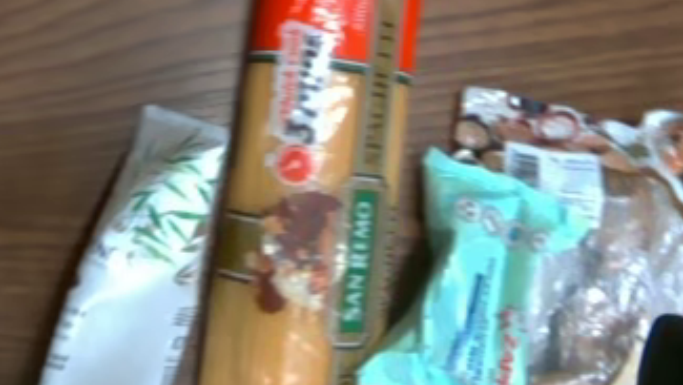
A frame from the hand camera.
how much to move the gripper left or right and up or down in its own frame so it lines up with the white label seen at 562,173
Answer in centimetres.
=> Right by 15.3 cm and down by 11.1 cm
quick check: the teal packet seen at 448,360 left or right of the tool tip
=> Right
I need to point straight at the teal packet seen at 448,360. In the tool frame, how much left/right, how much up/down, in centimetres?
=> Right by 8.3 cm and down by 16.5 cm
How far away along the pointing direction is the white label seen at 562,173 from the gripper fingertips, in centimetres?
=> 23.2 cm
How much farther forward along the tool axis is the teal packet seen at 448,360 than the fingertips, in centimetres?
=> 15.7 cm
